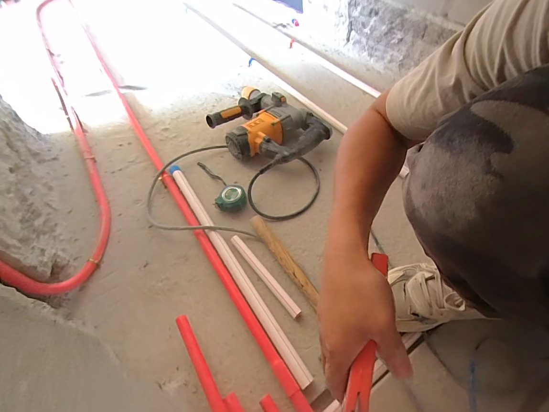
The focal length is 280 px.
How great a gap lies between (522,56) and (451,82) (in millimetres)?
65

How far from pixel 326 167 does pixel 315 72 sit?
0.467 m

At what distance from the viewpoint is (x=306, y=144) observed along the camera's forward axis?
28.23 inches

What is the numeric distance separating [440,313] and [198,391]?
0.418m

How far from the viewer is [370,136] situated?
349 mm

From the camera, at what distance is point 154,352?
0.508 meters

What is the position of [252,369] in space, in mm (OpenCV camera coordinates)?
(-38, 279, 484)

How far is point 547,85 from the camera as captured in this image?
0.148 meters

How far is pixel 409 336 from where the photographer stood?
510 millimetres

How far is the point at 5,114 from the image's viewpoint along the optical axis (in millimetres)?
740

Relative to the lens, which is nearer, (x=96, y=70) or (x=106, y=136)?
(x=106, y=136)

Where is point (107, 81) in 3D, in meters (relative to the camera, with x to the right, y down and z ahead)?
(-0.652, -0.485, 1.112)

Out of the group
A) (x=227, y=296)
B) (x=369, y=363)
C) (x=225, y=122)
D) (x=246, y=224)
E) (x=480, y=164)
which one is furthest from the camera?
(x=225, y=122)

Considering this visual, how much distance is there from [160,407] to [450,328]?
0.476 meters

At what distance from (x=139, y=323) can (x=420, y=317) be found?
504mm

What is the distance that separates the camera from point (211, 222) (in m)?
0.641

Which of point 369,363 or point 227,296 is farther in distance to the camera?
point 227,296

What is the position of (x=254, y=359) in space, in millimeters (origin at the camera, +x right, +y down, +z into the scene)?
(-35, 267, 494)

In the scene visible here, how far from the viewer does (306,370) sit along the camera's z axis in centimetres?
46.1

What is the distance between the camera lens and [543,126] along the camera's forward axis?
0.453 ft

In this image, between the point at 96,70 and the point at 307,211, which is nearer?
the point at 307,211

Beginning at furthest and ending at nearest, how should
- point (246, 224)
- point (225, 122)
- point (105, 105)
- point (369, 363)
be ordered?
point (105, 105), point (225, 122), point (246, 224), point (369, 363)

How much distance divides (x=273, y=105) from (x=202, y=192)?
1.064ft
